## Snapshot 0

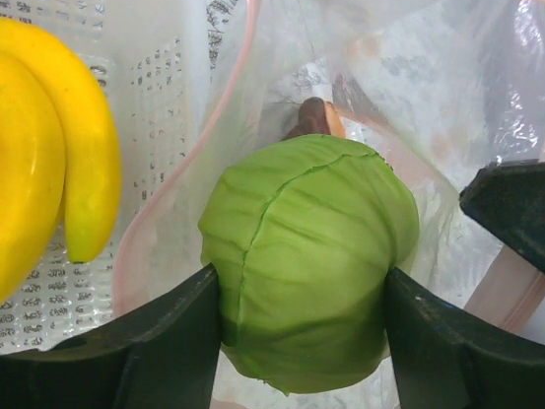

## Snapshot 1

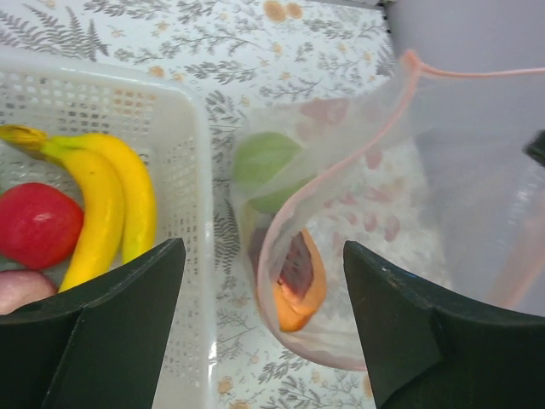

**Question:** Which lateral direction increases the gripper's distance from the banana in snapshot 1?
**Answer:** right

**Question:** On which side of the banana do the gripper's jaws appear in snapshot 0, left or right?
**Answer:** right

